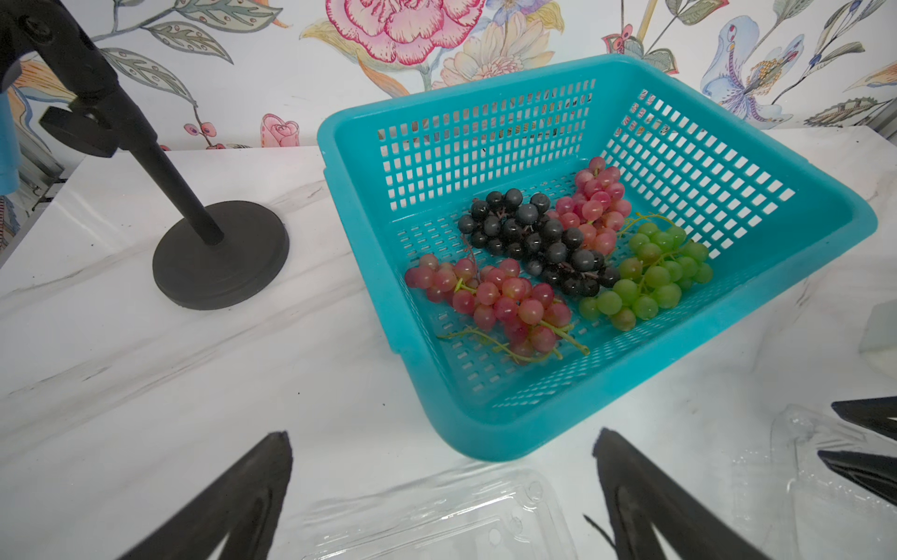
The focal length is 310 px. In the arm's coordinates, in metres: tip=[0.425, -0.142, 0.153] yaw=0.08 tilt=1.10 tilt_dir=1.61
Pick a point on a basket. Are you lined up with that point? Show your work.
Basket: at (490, 436)
Spot straight below the gripper: (432, 486)
Offset right in the image ≈ 0.021 m
Offset up in the image ≈ 0.010 m
Image right, in the arm's axes = (cos(yaw), sin(yaw)) = (cos(0.08), sin(0.08)) = (0.997, 0.080)
Image up, in the arm's axes = (-sin(yaw), cos(yaw)) = (-0.080, 0.997)
Move = offset right × image right + offset up × image up = 0.021 × (0.997, 0.080) + 0.010 × (-0.080, 0.997) = (0.020, 0.012) m
New position = tip + move = (0.425, -0.142) + (0.020, 0.012) = (0.445, -0.130) m
Distance to move = √(0.020² + 0.012²) = 0.023 m
Lined up (within 0.02 m)? 0.023 ≥ 0.02, so no
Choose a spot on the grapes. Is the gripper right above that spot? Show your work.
Grapes: at (534, 251)
Spot straight below the gripper: (432, 486)
Offset right in the image ≈ 0.086 m
Offset up in the image ≈ 0.162 m
Image right, in the arm's axes = (cos(yaw), sin(yaw)) = (cos(0.08), sin(0.08)) = (0.997, 0.080)
Image up, in the arm's axes = (-sin(yaw), cos(yaw)) = (-0.080, 0.997)
Move = offset right × image right + offset up × image up = 0.086 × (0.997, 0.080) + 0.162 × (-0.080, 0.997) = (0.073, 0.168) m
New position = tip + move = (0.425, -0.142) + (0.073, 0.168) = (0.498, 0.026) m
Distance to move = √(0.073² + 0.168²) = 0.183 m
Lined up (within 0.02 m)? 0.183 ≥ 0.02, so no
